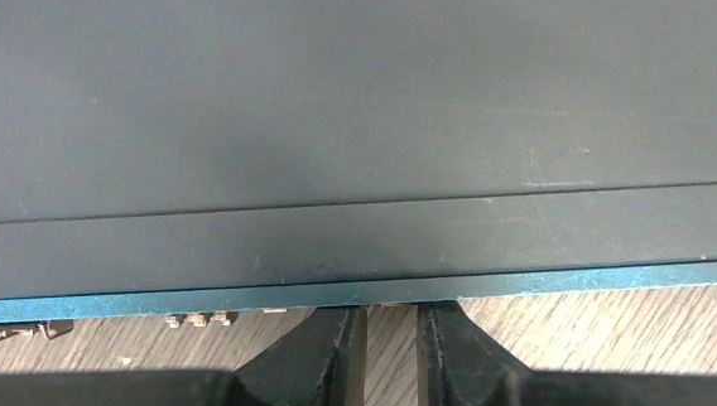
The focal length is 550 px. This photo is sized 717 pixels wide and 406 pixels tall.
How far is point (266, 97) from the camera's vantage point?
10.8 cm

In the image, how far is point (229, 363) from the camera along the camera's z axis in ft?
0.512

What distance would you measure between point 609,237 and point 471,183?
29mm

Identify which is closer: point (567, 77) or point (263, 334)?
point (567, 77)

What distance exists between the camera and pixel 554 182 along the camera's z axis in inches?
4.14

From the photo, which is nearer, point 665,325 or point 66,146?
point 66,146

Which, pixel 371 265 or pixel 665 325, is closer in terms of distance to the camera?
pixel 371 265

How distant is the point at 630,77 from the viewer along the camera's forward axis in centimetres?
10.3

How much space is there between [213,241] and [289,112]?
30mm

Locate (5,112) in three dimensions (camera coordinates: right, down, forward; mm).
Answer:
(-70, -18, 113)

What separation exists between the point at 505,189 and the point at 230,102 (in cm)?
5.6

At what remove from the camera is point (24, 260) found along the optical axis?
4.48 inches

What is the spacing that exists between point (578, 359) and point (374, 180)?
8.6 centimetres

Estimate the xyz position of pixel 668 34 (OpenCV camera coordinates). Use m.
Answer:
(0.060, -0.033, 0.103)

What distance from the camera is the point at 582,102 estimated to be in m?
0.104

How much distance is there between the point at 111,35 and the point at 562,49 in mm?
88

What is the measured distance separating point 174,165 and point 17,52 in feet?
0.125

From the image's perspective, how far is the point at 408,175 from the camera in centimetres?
10.7

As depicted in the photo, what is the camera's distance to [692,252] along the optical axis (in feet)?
0.339

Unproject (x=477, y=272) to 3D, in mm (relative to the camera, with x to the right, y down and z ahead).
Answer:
(24, 14, 107)

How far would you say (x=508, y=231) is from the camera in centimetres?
10.6
